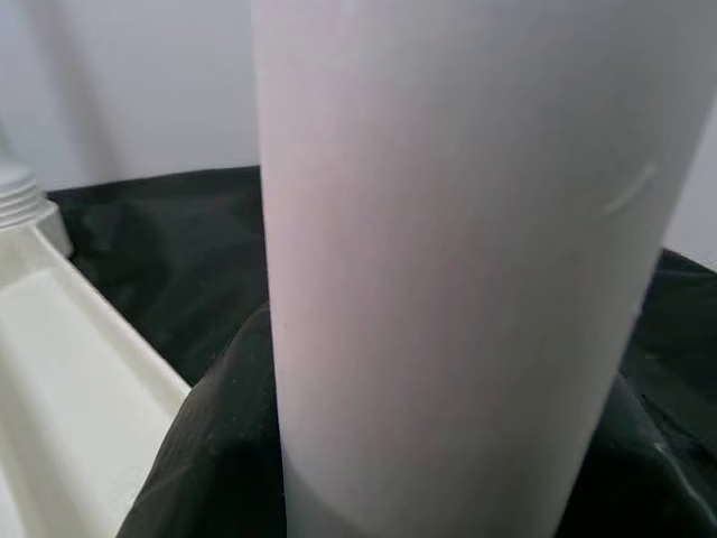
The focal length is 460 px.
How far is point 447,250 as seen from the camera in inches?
1.94

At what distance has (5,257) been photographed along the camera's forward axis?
35.7cm

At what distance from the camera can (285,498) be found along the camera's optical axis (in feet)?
0.20

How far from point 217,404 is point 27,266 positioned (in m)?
0.37

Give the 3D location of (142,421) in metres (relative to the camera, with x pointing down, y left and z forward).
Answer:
(0.072, 0.095, 0.199)

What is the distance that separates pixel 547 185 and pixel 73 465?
210 millimetres

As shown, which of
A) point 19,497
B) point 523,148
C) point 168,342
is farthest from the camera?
point 168,342

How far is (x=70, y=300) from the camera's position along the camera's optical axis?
0.953ft

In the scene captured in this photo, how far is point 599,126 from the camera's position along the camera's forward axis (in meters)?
0.04

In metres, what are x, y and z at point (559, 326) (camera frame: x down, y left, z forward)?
(0.008, -0.025, 0.054)

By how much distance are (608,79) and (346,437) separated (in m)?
0.05

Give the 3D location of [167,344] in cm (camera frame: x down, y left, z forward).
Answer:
(4.7, 10.5, 25.0)

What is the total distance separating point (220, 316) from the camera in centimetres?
27.4

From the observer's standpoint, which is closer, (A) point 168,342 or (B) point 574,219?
(B) point 574,219

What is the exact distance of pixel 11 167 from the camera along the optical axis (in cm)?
41.2

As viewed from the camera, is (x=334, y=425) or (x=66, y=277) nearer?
(x=334, y=425)

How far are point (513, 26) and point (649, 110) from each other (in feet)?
0.06

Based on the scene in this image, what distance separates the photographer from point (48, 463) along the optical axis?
18.1 centimetres

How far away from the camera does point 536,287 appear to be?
51 millimetres

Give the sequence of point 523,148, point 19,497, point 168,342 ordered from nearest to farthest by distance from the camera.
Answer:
1. point 523,148
2. point 19,497
3. point 168,342

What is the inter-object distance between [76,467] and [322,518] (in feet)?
0.56

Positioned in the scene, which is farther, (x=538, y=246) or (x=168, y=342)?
(x=168, y=342)

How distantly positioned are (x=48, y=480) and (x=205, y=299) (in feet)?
0.44
